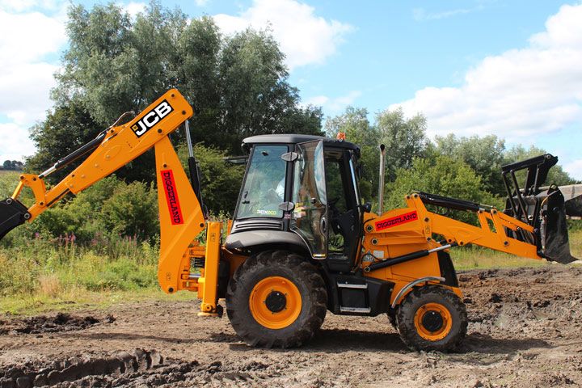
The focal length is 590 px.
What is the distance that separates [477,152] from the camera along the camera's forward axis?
51.8 m

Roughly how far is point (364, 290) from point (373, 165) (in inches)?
1272

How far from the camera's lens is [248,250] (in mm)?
7203

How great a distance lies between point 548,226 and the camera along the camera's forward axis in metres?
7.30

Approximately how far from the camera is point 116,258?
1477cm

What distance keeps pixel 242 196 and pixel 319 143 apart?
45.2 inches

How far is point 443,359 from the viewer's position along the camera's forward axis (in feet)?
21.5

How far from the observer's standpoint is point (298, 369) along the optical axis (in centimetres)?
605

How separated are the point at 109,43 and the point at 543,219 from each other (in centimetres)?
2838

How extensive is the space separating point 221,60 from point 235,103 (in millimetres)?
2818

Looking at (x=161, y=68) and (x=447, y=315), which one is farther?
(x=161, y=68)

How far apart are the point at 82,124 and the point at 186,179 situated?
26.2 metres

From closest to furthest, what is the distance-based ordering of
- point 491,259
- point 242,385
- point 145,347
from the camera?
point 242,385, point 145,347, point 491,259

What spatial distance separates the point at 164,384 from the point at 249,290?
5.57 feet

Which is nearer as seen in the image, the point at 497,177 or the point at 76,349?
the point at 76,349

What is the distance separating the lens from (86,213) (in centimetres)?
1695

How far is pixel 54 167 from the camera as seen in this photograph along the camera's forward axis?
24.1 feet

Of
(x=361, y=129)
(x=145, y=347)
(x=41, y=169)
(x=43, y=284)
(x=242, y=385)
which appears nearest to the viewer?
(x=242, y=385)

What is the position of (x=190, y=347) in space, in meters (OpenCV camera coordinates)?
(-1.20, 1.82, 6.97)

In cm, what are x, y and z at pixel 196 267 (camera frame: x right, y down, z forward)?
(-117, 91, 727)

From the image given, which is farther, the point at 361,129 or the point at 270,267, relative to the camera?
the point at 361,129

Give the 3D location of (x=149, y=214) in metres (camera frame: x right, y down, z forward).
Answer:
(-4.27, 0.62, 17.66)

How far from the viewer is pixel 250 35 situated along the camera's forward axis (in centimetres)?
3588
